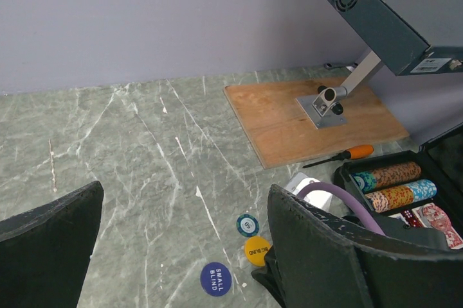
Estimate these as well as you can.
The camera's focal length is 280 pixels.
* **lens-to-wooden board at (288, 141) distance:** 0.591 m.
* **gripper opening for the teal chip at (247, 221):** 0.039 m.
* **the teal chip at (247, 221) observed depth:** 0.475 m.
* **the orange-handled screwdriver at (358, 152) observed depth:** 0.604 m.
